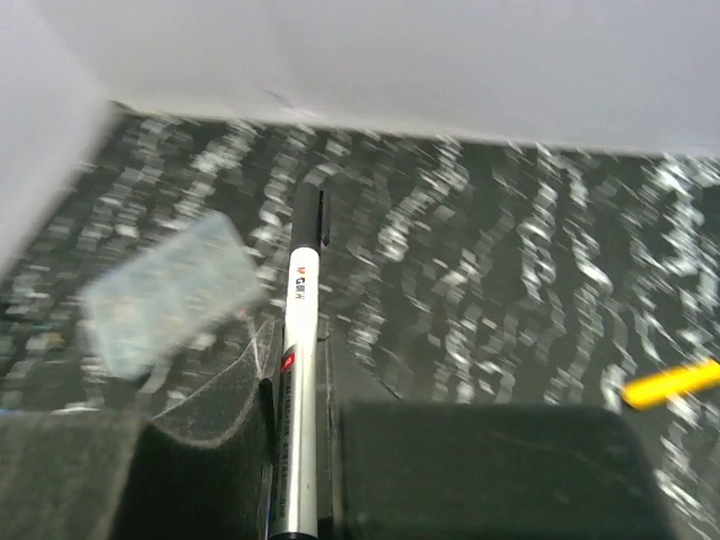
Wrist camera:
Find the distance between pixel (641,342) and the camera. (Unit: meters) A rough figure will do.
0.48
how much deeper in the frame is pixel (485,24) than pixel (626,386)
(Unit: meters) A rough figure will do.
0.08
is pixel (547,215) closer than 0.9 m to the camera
Yep
